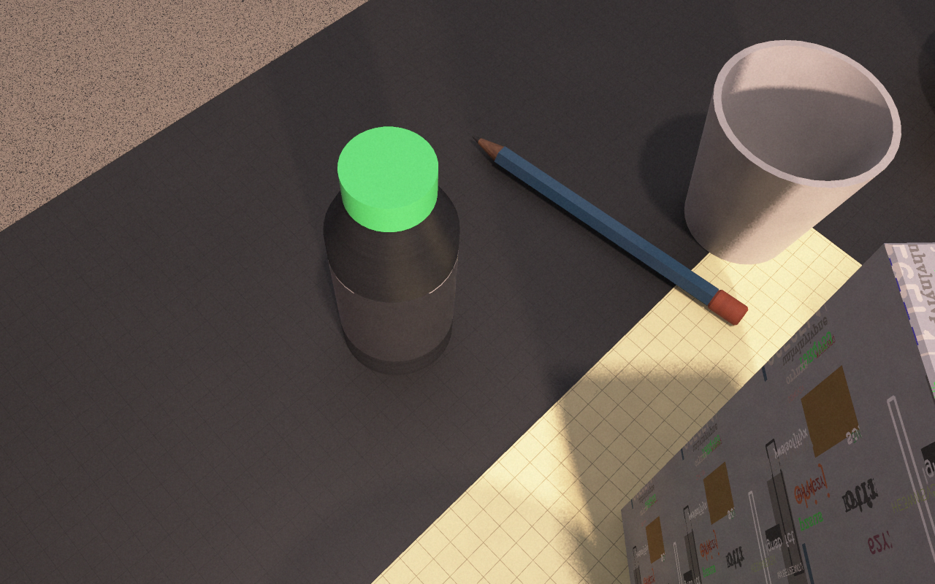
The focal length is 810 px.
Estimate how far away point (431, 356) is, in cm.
32.5
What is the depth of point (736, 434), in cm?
19.5
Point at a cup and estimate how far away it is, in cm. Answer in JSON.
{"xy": [794, 133], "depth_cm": 35.3}
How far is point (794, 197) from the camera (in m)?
0.30
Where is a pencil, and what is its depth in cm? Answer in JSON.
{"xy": [617, 233], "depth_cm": 35.5}
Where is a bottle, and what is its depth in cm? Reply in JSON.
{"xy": [392, 251], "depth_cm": 25.3}
